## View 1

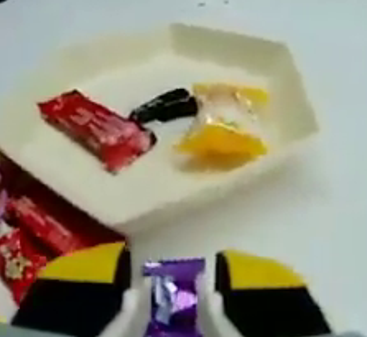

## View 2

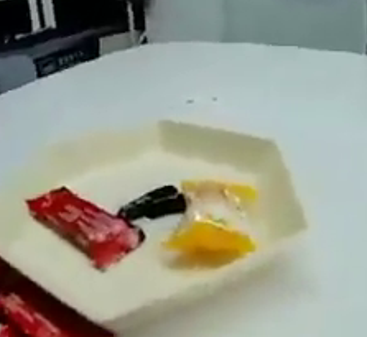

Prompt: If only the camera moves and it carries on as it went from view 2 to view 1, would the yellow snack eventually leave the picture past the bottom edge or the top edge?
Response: the top edge

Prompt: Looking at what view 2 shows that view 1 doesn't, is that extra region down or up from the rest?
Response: up

